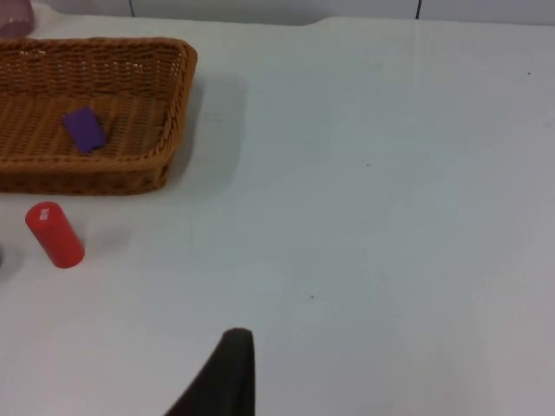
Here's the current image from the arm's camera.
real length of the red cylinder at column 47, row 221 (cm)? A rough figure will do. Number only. 6
